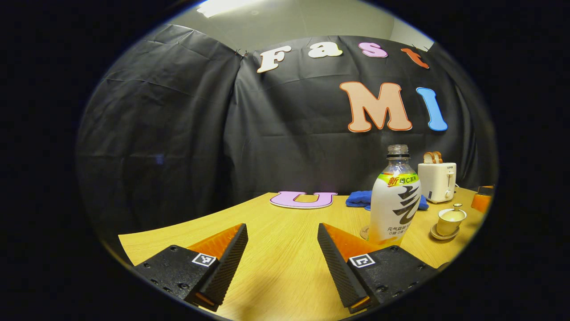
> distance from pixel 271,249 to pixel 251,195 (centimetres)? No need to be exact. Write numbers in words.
Sixty-six centimetres.
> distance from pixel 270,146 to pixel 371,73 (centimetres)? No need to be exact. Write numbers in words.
Eighty-three centimetres.
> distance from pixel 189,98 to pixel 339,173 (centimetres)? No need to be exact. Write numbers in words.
One hundred centimetres.
